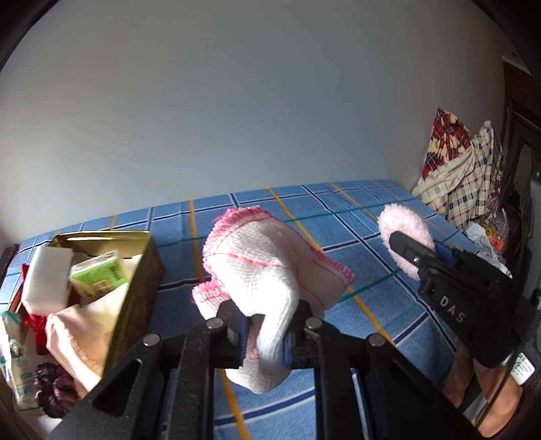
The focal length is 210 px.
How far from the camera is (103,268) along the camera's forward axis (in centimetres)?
15.7

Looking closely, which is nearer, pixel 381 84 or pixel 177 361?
pixel 177 361

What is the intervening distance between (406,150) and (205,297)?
695mm

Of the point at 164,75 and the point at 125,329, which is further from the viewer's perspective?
the point at 164,75

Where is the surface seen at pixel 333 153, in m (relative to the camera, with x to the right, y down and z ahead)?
(0.159, -0.177, 0.431)

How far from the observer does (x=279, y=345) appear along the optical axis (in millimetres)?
78

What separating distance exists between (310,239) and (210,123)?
9.98 inches

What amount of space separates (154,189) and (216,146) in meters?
0.14

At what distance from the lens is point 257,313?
0.279 ft

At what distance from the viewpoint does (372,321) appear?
0.18 m

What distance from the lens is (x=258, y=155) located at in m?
0.38

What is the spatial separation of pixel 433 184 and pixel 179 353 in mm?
808

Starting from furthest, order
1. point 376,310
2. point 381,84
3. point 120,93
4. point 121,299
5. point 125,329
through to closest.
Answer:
point 381,84 → point 120,93 → point 376,310 → point 121,299 → point 125,329

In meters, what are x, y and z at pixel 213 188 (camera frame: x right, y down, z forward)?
(-0.096, -0.083, 0.380)

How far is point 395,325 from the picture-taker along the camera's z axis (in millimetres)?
175

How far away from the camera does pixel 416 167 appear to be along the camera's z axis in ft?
1.88

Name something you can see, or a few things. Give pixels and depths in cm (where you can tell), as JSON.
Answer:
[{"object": "white sponge", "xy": [47, 278]}, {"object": "green packet", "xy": [98, 274], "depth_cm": 15.5}, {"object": "peach cloth", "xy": [81, 325]}, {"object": "blue checked bed sheet", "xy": [365, 237], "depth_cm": 30.1}, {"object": "gold box", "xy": [135, 288], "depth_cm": 15.7}]

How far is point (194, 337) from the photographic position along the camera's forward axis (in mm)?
68
